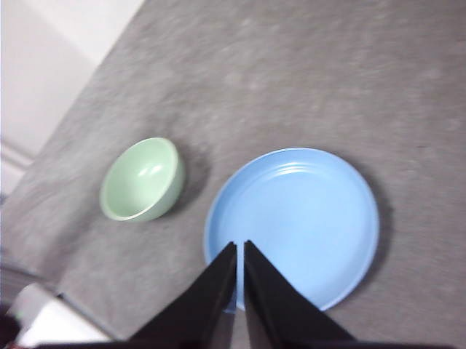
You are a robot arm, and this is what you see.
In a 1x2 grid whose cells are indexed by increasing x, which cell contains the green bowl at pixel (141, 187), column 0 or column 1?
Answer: column 0
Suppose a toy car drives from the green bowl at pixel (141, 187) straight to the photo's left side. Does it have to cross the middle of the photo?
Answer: no
